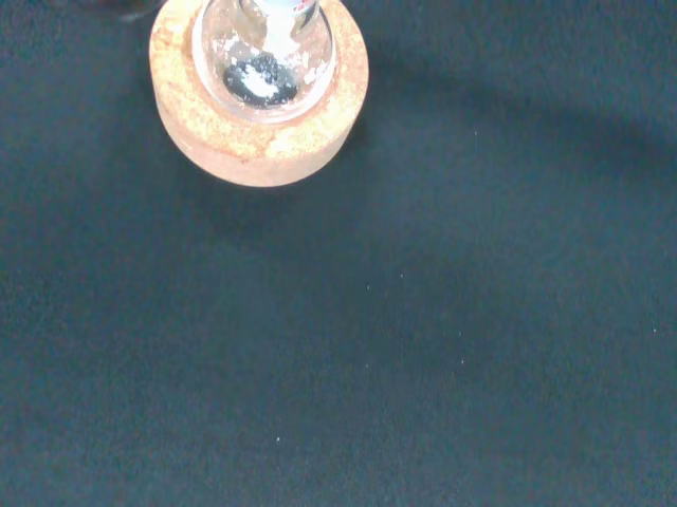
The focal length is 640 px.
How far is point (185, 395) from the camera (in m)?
0.231
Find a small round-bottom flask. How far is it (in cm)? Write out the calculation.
Pixel: (264, 53)
Opposite edges: (195, 61), (334, 61)
Apparent size = 334 - 195 = 139 px
True size ≈ 4.8 cm
Depth = focal length · true size / apparent size = 640 · 4.8 / 139 = 22.1 cm
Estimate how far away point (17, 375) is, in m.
0.221
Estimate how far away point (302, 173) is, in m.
0.250
